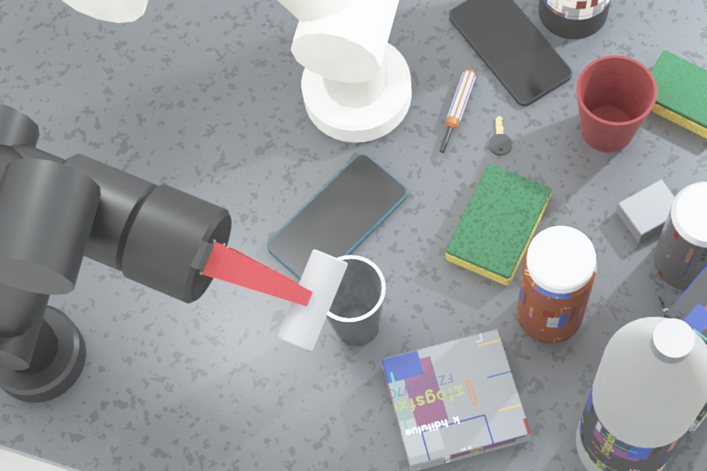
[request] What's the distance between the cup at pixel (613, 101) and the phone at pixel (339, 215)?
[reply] 0.31 m
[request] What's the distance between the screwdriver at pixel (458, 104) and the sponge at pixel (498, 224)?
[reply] 0.15 m
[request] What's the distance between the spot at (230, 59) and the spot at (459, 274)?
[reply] 0.36 m
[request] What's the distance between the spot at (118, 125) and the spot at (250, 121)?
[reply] 0.14 m
